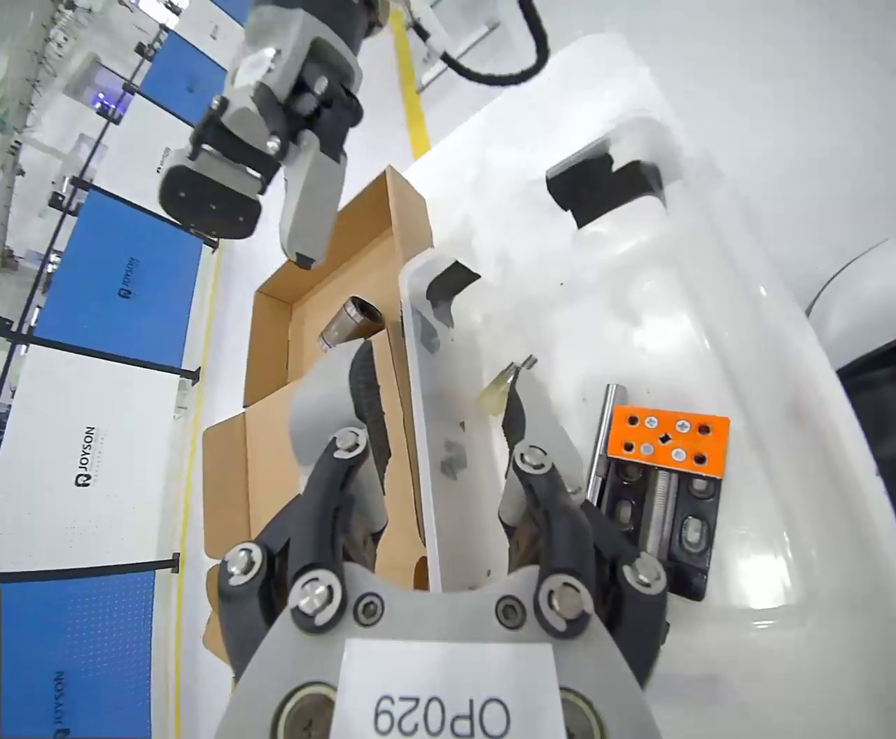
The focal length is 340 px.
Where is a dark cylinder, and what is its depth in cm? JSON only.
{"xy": [350, 322], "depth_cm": 39.5}
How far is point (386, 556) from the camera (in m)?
0.282
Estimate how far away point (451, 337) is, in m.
0.301
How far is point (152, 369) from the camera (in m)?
2.543
